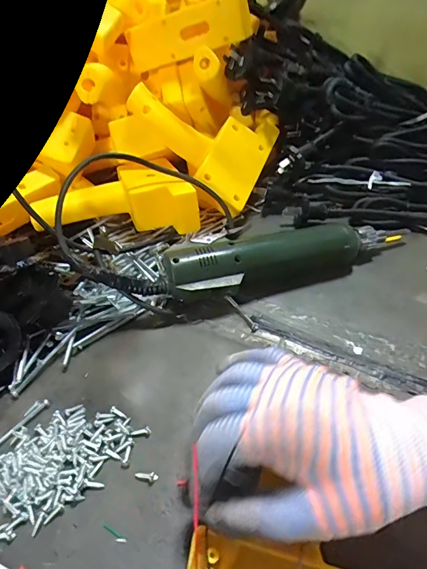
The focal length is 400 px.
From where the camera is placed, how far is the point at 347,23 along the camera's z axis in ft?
2.330

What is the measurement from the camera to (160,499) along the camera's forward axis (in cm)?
25.0

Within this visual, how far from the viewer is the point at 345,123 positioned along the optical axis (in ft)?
1.508

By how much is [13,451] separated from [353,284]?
0.314 meters

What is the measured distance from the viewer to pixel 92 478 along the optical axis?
0.259 metres

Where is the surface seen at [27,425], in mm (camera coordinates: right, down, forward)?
(-135, 102, 284)

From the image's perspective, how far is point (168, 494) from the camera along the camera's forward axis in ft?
0.826

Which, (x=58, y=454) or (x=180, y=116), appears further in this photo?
(x=180, y=116)

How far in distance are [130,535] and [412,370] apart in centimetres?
23.7

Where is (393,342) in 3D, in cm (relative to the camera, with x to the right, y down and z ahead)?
(15.1, 4.9, 33.5)

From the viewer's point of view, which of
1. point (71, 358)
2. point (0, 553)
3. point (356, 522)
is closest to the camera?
point (356, 522)

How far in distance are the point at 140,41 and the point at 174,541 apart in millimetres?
469

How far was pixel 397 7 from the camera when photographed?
1.886 feet

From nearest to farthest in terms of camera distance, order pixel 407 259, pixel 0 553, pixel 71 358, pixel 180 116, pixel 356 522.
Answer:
pixel 356 522
pixel 0 553
pixel 71 358
pixel 407 259
pixel 180 116

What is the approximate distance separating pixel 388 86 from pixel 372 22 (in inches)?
9.63

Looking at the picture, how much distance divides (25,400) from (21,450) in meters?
0.044

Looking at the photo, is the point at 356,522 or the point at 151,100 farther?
the point at 151,100

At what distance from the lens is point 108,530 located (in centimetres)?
24.0

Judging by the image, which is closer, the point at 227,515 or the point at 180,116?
the point at 227,515

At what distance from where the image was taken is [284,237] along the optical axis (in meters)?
0.361

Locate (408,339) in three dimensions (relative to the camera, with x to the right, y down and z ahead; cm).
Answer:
(16.4, 4.6, 33.7)

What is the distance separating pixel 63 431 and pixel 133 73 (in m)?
0.409

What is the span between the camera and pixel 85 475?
26.0 centimetres
